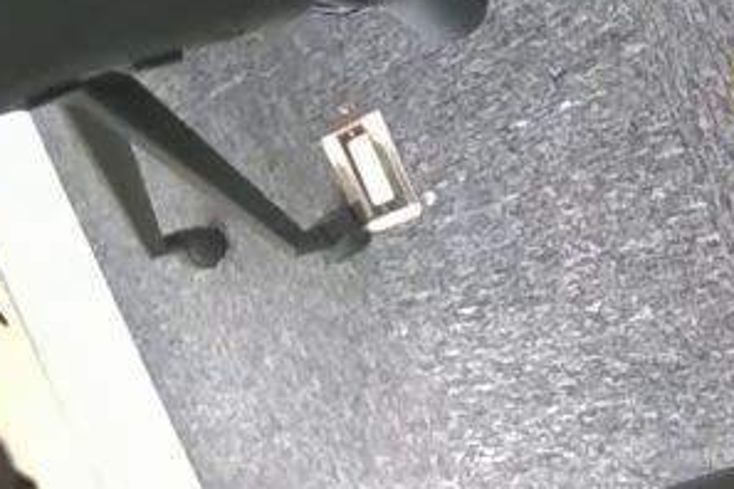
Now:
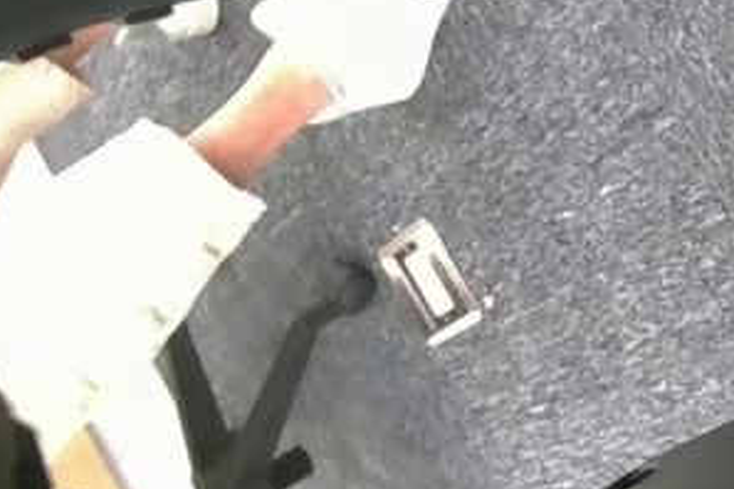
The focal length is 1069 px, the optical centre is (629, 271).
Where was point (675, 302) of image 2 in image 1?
[621, 227]
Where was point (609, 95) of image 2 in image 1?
[581, 10]
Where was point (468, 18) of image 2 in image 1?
out of view
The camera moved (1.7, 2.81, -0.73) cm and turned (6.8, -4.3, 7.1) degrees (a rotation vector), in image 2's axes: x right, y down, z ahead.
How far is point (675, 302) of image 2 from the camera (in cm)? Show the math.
Same point in image 1: (621, 227)
Lens distortion: small
Without the rotation = (621, 227) rotated by (-6.8, 4.3, -7.1) degrees = (704, 350)
Shift in y = 350 − 302 = 48 px
Pixels from centre = 350 − 271 = 79 px
Depth = (focal length × move down − pixels from centre × move ahead) / shift = (1069 × 2.81 − 79 × (-0.73)) / 48 = (3003.89 − (-57.67)) / 48 = 3061.56 / 48 = 63.8 cm
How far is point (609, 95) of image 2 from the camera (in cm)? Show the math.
Same point in image 1: (581, 10)
Lens distortion: small
Without the rotation = (581, 10) rotated by (-6.8, 4.3, -7.1) degrees = (638, 144)
Shift in y = 144 − 95 = 49 px
Pixels from centre = 144 − 271 = -127 px
Depth = (focal length × move down − pixels from centre × move ahead) / shift = (1069 × 2.81 − (-127) × (-0.73)) / 49 = (3003.89 − 92.71) / 49 = 2911.18 / 49 = 59.4 cm
